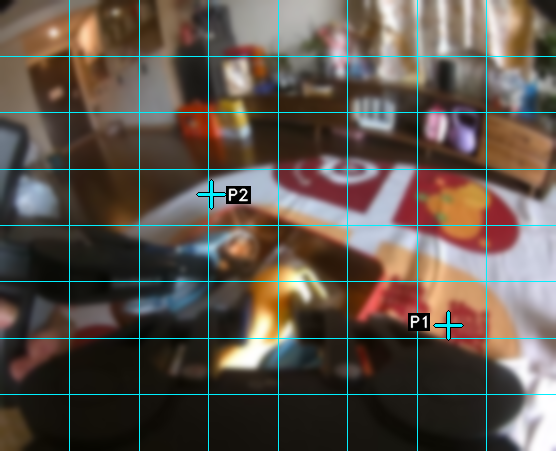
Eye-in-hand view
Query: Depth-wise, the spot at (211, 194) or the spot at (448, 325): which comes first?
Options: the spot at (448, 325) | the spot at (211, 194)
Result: the spot at (448, 325)
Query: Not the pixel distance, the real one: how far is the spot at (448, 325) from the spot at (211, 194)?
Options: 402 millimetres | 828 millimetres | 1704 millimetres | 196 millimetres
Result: 402 millimetres
